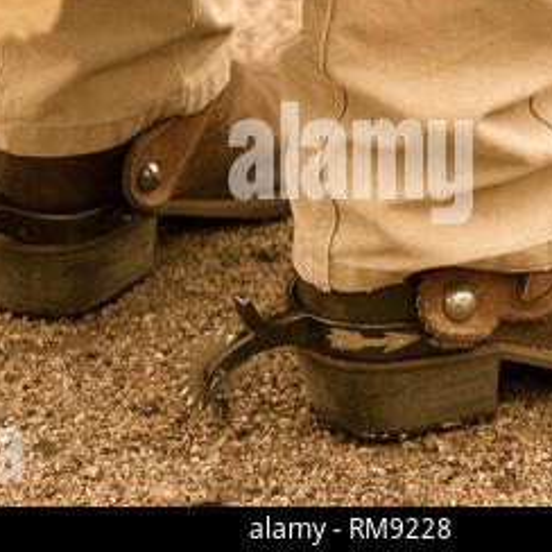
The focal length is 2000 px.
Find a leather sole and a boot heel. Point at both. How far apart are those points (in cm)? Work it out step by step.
Leather sole: at (480, 369), depth ≈ 110.3 cm
Boot heel: at (401, 392), depth ≈ 109.4 cm
Difference across the image ≈ 4.5 cm
Depth difference = 110.3 − 109.4 = 0.9 cm
Distance = √(difference across the image² + depth difference²) = √(4.5² + 0.9²) = 4.6 cm
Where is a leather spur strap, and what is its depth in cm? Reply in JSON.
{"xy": [492, 299], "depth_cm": 107.8}
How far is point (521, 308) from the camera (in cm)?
109.0
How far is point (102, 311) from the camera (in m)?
1.221
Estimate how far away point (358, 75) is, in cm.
99.0
